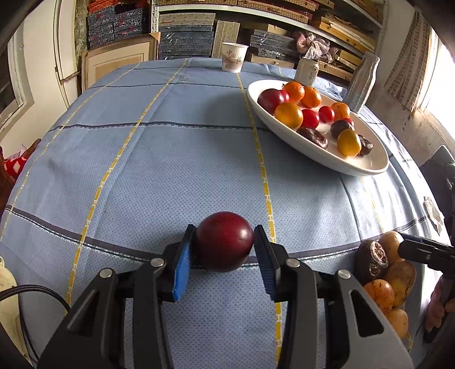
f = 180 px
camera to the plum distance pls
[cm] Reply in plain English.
It's about 9.4 cm away.
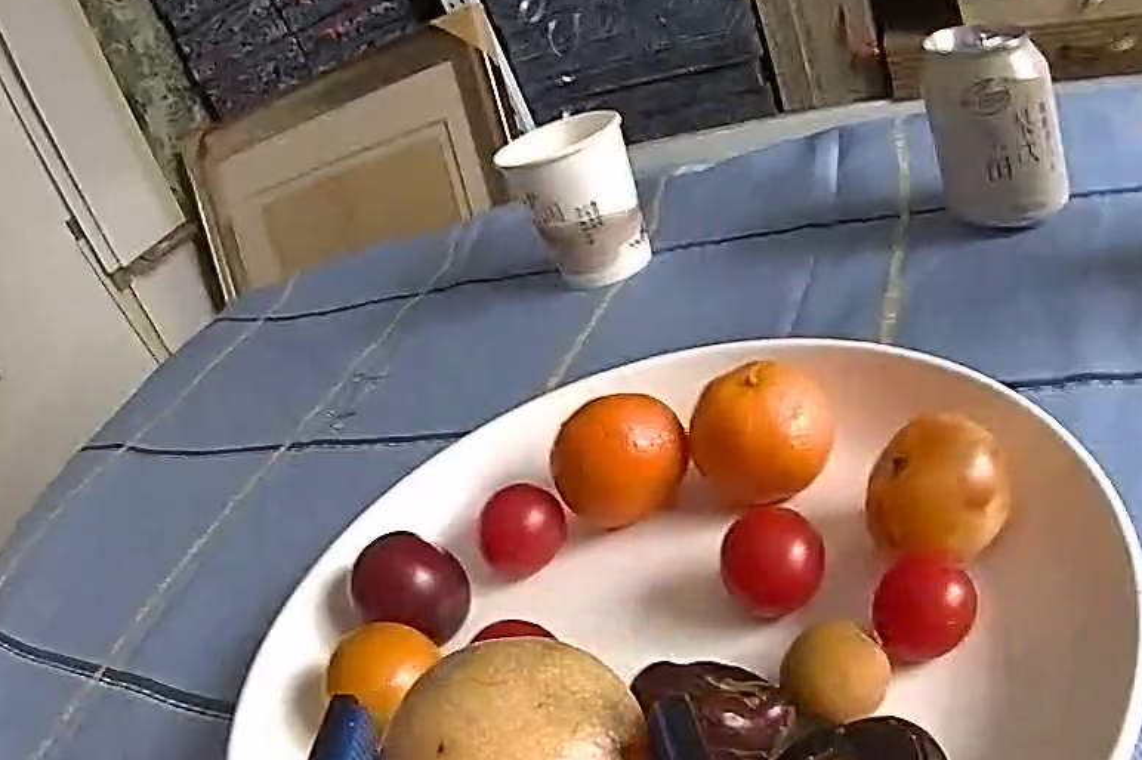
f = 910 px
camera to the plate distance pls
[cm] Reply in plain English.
It's about 20.1 cm away.
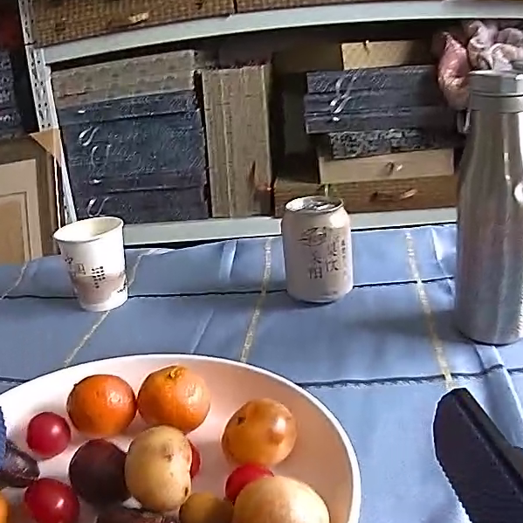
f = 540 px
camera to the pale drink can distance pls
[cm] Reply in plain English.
It's about 47.6 cm away.
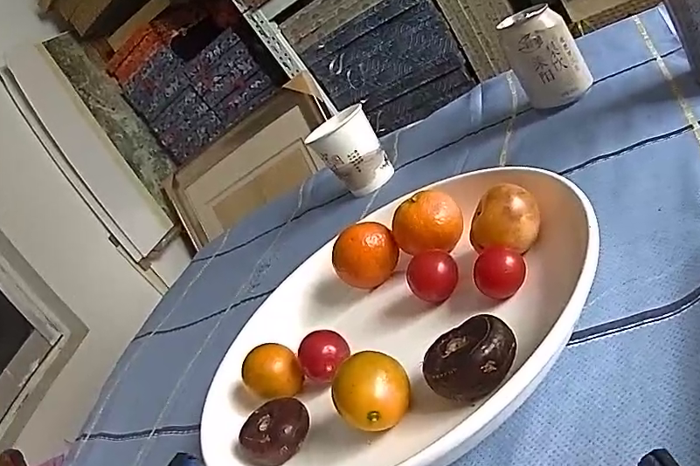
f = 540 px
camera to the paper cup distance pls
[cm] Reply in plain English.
It's about 53.7 cm away.
